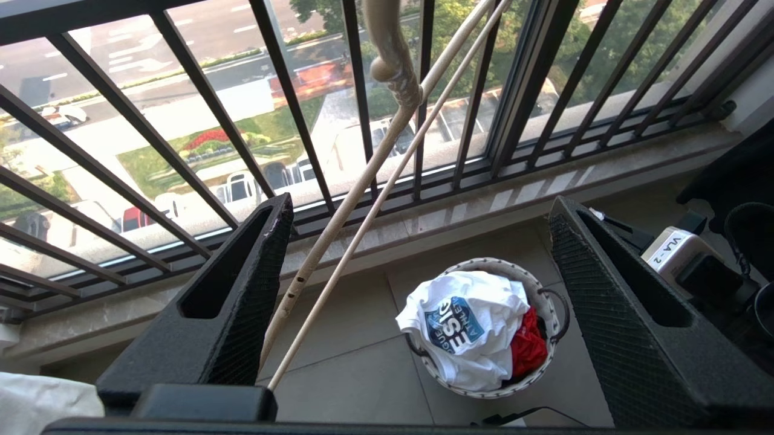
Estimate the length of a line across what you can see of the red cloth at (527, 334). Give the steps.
Physical size ≈ 14.2 cm
Edges: (526, 312), (530, 372)
Size in the image = √((530 − 526)² + (372 − 312)²) = 60 px
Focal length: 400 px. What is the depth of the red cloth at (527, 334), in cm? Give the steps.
Distance from the camera = focal length × physical size / size in the image = 400 × 14.2 / 60 = 94.7 cm
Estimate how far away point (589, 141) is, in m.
1.120
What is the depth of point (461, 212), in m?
1.119
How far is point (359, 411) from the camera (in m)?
1.107
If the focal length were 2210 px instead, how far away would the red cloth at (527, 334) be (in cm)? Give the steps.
Distance from the camera = focal length × physical size / size in the image = 2210 × 14.2 / 60 = 523.0 cm
